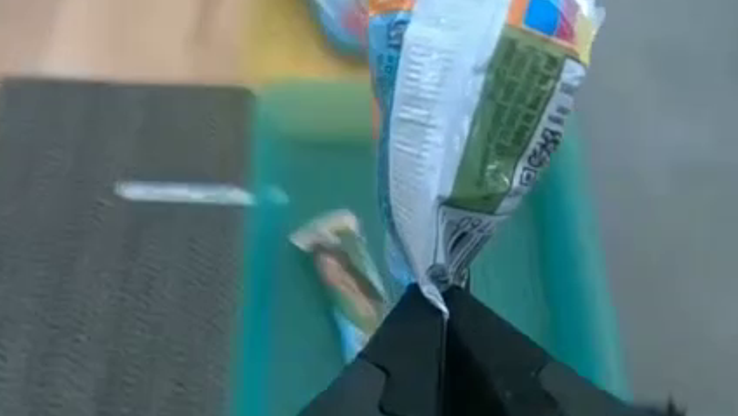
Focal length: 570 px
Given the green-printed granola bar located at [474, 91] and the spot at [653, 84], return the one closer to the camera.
the green-printed granola bar located at [474, 91]

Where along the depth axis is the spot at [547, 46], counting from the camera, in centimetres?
around 9.2 centimetres

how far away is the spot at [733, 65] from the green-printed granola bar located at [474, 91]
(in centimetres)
around 181.7 centimetres

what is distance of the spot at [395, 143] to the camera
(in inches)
around 3.8 inches

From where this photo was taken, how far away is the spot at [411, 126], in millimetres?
around 96 millimetres

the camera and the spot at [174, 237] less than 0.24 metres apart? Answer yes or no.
no

